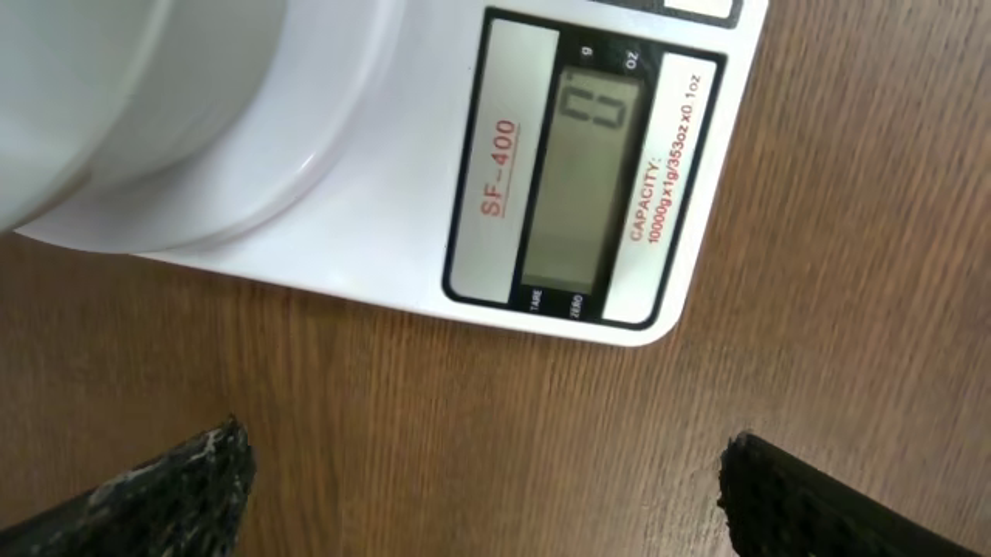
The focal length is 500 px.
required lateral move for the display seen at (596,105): right
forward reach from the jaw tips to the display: 0.052 m
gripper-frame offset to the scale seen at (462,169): left: 0.007 m, then up: 0.043 m, then forward: 0.048 m
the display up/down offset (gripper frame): up: 0.057 m
